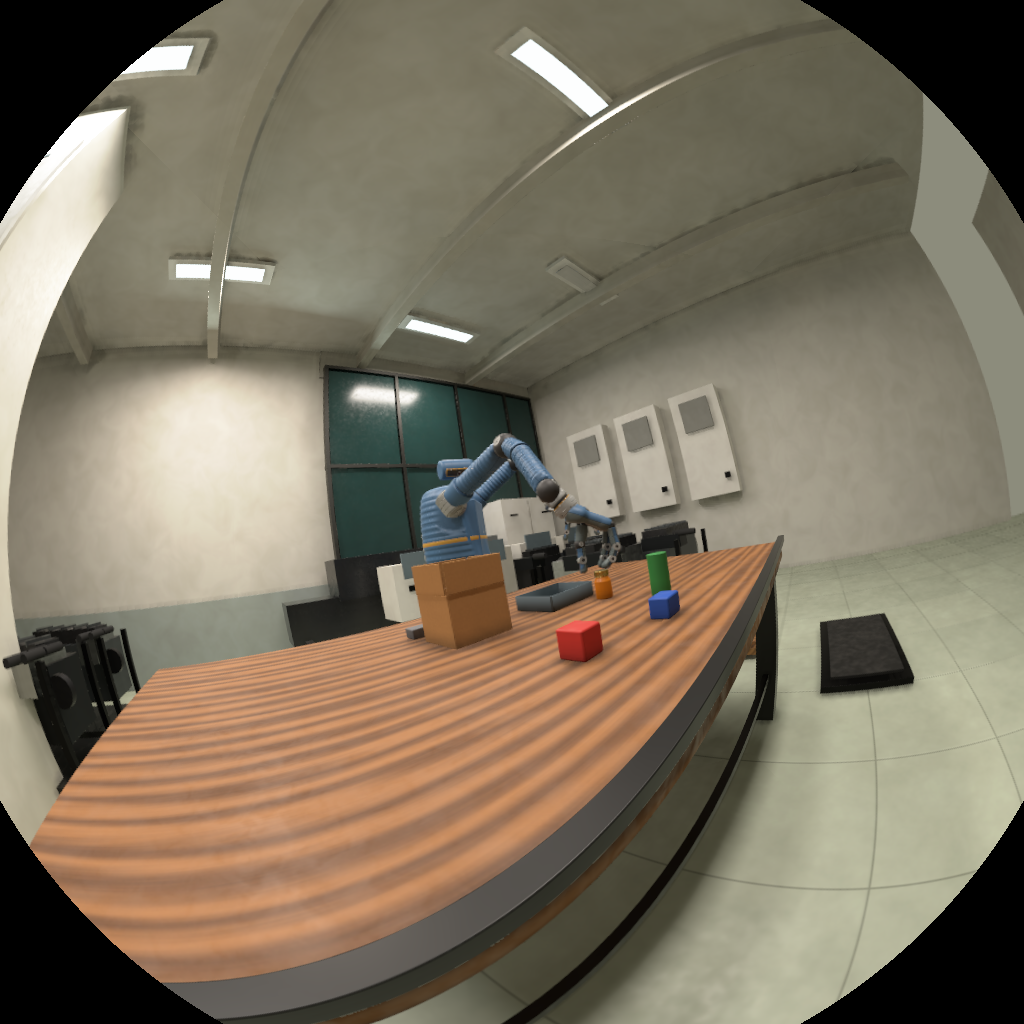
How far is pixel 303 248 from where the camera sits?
2363 mm

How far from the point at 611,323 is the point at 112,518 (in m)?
7.326

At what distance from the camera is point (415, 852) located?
175 millimetres

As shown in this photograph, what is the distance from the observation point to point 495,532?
5287mm

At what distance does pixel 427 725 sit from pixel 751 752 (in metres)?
1.457

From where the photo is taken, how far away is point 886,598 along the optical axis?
5.457 ft

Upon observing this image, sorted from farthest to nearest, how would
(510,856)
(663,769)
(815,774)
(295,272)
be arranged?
(295,272) > (815,774) > (663,769) > (510,856)

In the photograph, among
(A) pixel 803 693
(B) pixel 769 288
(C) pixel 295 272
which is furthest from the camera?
(B) pixel 769 288

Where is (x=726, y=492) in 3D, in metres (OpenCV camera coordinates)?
(2.937, -0.267, 4.239)

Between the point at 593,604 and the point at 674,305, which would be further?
the point at 674,305

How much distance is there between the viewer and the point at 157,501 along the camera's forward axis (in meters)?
2.565

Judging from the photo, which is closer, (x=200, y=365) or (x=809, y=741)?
(x=809, y=741)

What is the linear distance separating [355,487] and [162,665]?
3357 millimetres

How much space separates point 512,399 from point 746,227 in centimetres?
501.5

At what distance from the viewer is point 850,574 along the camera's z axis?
8.363ft

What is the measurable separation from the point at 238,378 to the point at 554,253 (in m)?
4.196

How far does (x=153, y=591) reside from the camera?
2386mm

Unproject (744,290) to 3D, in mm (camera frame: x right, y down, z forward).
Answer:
(3452, -3288, 3734)

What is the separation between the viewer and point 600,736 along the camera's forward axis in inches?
12.73

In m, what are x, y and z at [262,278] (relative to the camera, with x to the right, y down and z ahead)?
(-2.554, -2.391, 2.426)

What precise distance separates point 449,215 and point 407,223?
16.08 inches

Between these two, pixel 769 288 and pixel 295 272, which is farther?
pixel 769 288

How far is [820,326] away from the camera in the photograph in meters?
3.031
